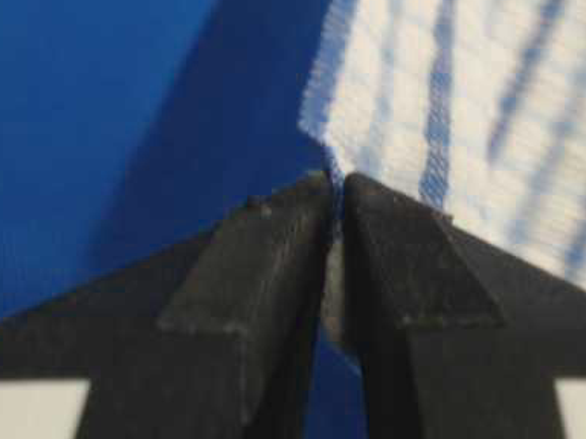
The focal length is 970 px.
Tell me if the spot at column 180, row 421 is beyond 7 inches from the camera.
Nope.
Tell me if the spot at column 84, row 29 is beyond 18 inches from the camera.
Nope.
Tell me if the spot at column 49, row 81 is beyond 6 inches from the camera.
Yep.
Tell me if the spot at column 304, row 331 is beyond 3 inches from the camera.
Yep.
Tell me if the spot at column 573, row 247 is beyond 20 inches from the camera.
Nope.
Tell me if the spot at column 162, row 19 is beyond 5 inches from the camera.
Yep.
